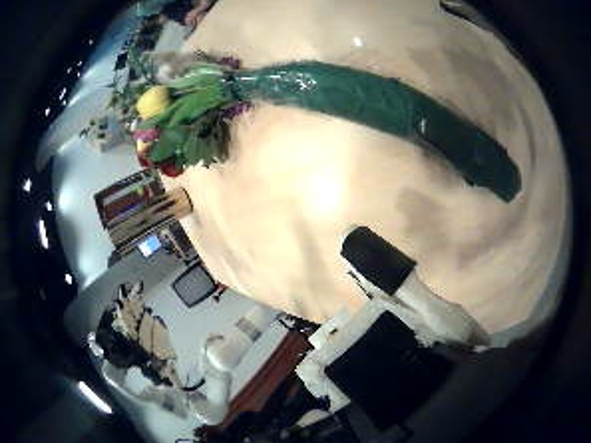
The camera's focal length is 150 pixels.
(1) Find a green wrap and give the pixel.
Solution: (394,106)
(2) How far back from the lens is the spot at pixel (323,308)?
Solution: 28.6cm
